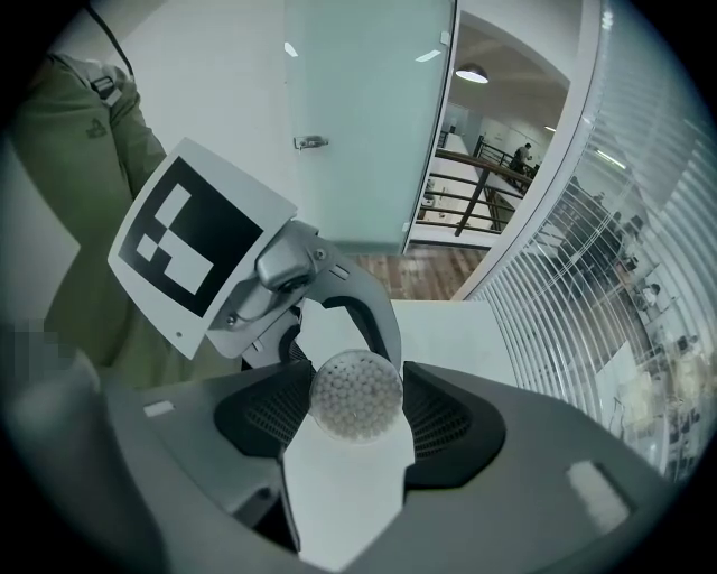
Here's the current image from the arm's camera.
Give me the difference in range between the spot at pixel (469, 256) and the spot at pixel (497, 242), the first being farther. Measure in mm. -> 1271 millimeters.
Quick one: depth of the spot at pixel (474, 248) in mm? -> 1761 millimeters.
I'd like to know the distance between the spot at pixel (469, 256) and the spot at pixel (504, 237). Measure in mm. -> 1532 millimeters.
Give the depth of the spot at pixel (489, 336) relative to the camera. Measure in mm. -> 418 millimeters.
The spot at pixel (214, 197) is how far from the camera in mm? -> 69 millimeters.
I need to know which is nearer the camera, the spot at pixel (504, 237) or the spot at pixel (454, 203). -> The spot at pixel (504, 237).
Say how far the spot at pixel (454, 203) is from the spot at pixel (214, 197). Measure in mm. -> 2049 millimeters.
